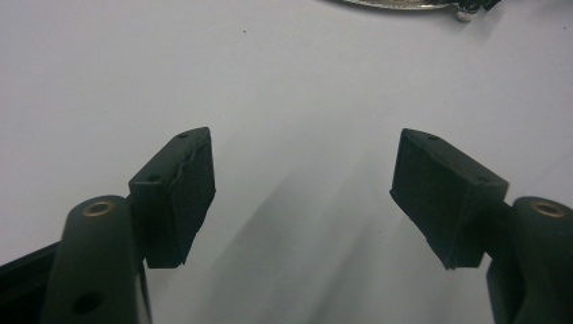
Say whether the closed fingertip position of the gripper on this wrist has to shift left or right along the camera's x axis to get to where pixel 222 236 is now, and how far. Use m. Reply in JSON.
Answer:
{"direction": "left", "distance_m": 0.031}

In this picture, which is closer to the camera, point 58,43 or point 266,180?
point 266,180

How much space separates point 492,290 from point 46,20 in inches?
11.36

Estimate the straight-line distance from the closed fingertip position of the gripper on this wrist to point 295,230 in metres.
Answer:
0.035

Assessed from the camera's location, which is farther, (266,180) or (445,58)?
(445,58)

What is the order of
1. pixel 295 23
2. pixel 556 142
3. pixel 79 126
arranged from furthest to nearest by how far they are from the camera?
pixel 295 23 → pixel 79 126 → pixel 556 142

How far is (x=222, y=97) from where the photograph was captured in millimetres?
160

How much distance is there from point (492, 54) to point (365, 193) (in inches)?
4.70

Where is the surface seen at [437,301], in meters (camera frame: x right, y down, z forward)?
(0.054, 0.050, 0.104)

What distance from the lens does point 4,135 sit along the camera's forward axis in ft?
0.506

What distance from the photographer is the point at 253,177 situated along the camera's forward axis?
134 mm

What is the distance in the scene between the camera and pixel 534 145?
0.135 meters

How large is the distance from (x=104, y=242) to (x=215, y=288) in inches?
2.32

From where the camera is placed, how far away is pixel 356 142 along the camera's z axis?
0.462 ft

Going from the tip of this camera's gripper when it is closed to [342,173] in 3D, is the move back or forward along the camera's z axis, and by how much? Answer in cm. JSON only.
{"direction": "forward", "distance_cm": 2.5}

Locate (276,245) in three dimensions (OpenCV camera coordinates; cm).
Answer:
(-0.4, 3.3, 11.7)

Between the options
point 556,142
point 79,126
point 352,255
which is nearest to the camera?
point 352,255

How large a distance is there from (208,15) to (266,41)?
0.051m

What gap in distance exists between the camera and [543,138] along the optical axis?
0.136 m

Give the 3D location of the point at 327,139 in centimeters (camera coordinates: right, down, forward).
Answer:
(2.0, -1.1, 14.2)

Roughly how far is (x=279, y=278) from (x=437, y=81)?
0.131m

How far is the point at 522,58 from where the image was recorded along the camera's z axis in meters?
0.163

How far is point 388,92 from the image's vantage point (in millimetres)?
156

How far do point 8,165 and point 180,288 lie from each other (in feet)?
0.369

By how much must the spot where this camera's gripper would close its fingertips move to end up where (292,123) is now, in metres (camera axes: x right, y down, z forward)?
(-0.002, -0.015, 0.041)

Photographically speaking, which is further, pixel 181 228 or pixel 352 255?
pixel 352 255

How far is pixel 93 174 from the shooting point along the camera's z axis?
0.139 meters
